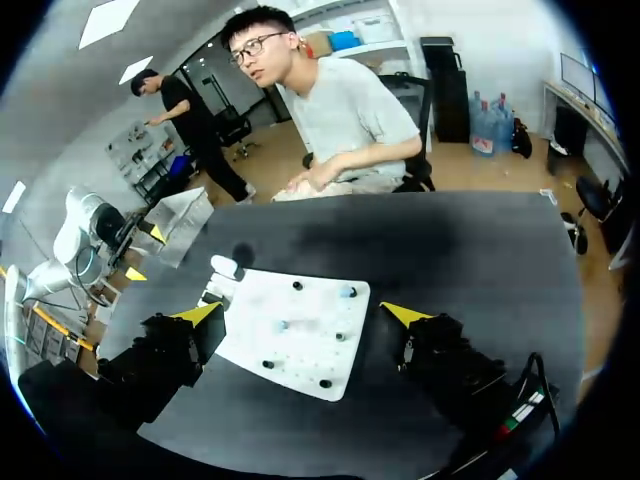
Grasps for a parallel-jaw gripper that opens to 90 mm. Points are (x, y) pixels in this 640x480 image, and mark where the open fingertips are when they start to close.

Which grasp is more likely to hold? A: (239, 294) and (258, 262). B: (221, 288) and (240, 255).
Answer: B

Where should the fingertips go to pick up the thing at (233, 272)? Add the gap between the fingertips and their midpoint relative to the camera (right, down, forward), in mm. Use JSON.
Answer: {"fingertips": [[221, 286], [240, 257]], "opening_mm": 63, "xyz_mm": [-138, 68, 355]}

